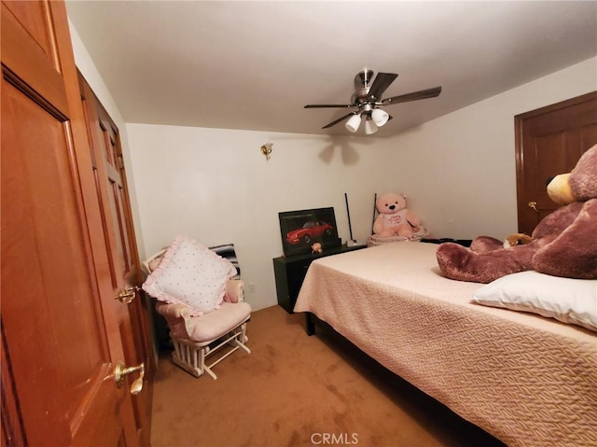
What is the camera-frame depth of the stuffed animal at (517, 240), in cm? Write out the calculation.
Edges: (503, 243), (532, 238)
Actual size across the line of sight ≈ 21.5 cm
Size in the image = √((532 − 503)² + (243 − 238)²) = 29 px
Focal length ≈ 240 px
Depth = focal length × actual size / size in the image = 240 × 21.5 / 29 = 177.9 cm
